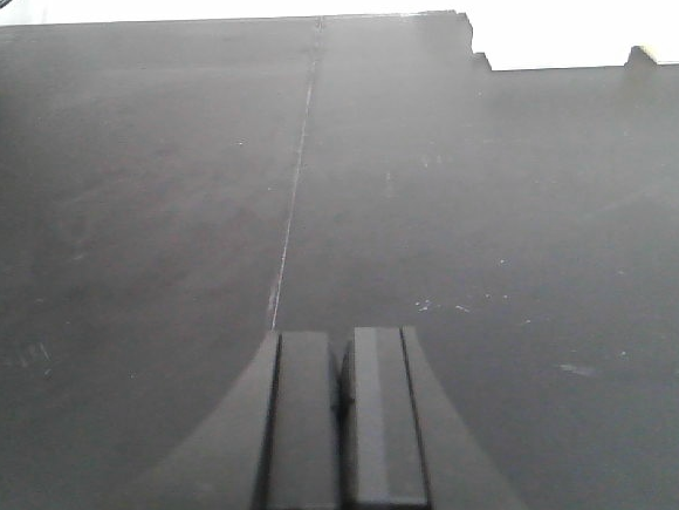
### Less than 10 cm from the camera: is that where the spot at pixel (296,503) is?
Yes

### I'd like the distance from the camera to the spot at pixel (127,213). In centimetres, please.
40.1 cm

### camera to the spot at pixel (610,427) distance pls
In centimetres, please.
25.7 cm

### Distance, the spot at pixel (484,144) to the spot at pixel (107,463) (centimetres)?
34.0 cm

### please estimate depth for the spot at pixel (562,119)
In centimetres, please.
47.7 cm

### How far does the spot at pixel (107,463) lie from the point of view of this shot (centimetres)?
25.5 cm

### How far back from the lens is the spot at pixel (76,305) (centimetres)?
33.2 cm

